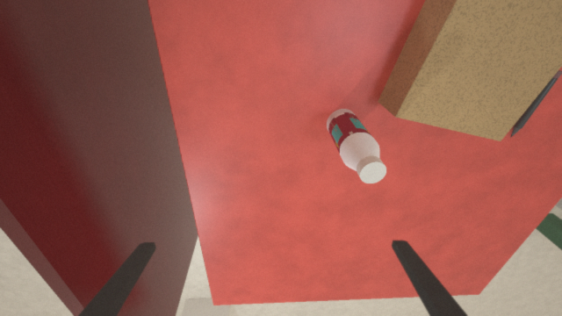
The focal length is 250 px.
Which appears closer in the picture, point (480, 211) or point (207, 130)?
point (207, 130)

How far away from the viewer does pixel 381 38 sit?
1.076ft

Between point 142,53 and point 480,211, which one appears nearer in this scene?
point 142,53

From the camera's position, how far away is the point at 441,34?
0.273 meters

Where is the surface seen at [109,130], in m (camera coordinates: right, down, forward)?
(-0.260, -0.042, 0.373)

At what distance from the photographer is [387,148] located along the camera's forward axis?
1.388 feet

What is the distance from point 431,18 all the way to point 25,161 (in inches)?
18.22

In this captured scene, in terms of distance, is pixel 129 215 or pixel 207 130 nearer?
pixel 207 130

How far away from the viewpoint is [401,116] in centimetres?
32.4

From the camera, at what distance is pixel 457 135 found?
1.367 feet

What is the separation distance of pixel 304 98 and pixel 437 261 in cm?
55.1

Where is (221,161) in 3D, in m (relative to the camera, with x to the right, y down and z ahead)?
(-0.101, 0.007, 0.418)

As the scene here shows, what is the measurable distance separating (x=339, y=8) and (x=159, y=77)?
0.423 m

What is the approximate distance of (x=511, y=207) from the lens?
0.520 metres

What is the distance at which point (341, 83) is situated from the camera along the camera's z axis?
1.174 ft

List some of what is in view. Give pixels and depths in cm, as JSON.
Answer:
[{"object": "box", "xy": [475, 64], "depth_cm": 29.3}, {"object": "marker", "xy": [535, 104], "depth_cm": 38.3}, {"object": "bottle", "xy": [356, 146], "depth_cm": 29.5}]

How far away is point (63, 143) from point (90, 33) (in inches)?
6.18

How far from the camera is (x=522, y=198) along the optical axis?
0.508 meters
